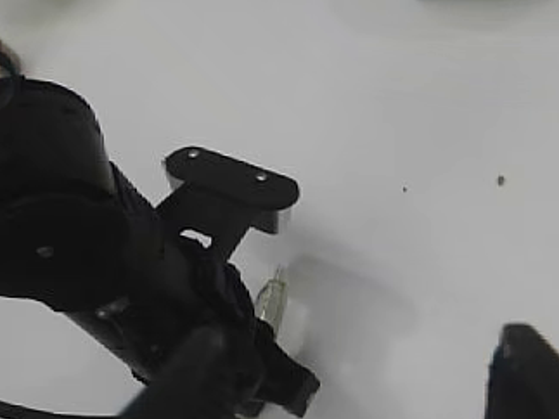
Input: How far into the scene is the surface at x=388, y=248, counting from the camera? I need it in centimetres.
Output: 51.9 centimetres
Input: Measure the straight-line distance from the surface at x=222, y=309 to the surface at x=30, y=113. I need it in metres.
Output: 0.133 metres
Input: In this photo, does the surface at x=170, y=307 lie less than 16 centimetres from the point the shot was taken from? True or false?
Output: false
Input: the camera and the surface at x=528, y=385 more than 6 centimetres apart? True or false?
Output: true
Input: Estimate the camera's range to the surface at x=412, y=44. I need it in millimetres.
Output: 573 millimetres
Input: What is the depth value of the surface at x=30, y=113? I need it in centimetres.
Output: 31.6 centimetres
